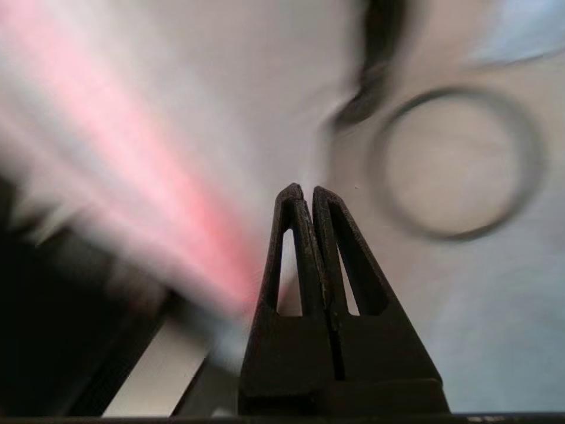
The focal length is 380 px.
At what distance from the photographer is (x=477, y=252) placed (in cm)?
62.9

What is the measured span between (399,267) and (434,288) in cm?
6.8

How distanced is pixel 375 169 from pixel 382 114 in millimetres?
98

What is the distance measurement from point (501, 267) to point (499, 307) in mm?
67

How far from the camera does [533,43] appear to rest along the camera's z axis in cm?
58.8

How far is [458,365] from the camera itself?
643 millimetres

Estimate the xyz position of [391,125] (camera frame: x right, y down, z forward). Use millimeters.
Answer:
(191, -152, 661)

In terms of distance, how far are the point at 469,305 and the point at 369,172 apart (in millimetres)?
283

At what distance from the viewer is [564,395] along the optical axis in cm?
60.0

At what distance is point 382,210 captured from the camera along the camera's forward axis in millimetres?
672

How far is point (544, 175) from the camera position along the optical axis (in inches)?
23.53

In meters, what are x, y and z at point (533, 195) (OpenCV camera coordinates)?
(0.404, -0.027, 0.603)

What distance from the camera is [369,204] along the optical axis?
2.222 ft

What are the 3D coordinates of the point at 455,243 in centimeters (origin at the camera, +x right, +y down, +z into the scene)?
(29.4, 5.3, 63.8)

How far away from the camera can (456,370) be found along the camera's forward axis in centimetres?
64.4

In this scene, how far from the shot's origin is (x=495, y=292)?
2.045 ft

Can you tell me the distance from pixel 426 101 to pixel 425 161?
0.331 ft

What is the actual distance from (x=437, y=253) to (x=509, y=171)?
176mm
